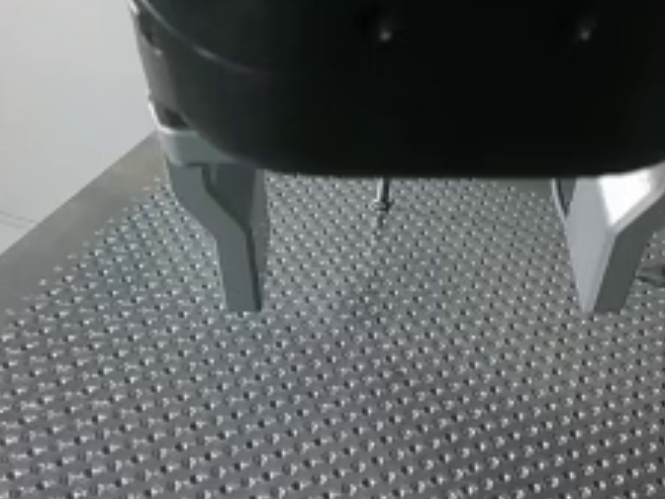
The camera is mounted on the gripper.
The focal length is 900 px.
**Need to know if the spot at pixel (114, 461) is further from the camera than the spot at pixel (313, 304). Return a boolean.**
False

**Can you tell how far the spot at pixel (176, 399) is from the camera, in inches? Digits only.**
24.2

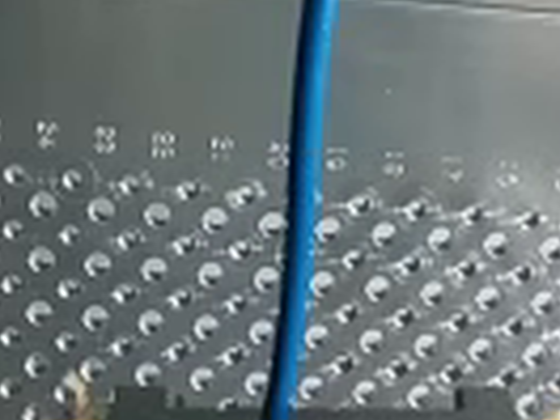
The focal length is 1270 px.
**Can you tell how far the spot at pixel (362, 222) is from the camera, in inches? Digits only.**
17.6

